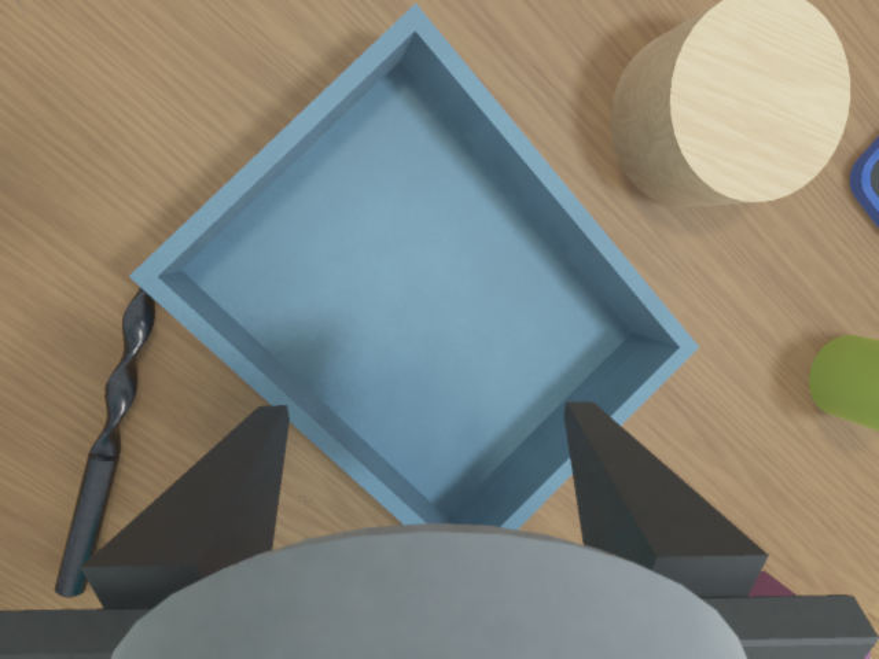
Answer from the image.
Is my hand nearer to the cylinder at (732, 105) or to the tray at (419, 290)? tray
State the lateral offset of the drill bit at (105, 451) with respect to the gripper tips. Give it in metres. left 0.097
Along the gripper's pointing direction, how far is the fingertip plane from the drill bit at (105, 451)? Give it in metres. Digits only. 0.048
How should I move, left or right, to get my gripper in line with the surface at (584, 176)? right
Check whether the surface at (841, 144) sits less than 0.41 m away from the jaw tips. Yes
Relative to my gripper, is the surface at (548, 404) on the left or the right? right
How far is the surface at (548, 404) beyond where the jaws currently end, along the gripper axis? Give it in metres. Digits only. 0.075
